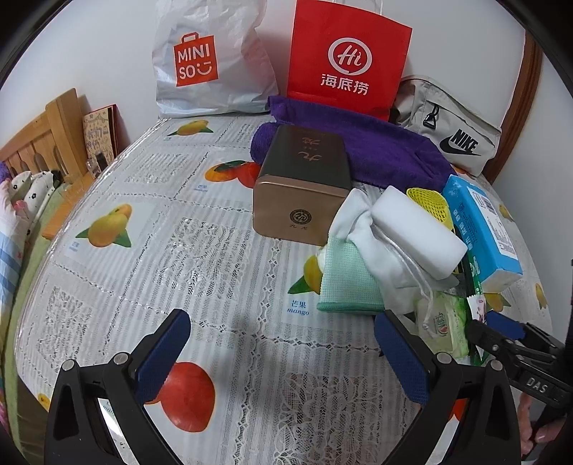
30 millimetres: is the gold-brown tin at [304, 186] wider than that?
Yes
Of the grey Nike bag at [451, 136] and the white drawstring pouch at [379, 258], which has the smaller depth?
white drawstring pouch
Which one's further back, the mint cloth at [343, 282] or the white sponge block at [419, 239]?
mint cloth
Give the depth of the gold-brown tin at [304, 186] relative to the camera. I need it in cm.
16.0
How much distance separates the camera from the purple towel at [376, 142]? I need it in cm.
36.2
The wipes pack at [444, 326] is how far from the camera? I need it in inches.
4.8
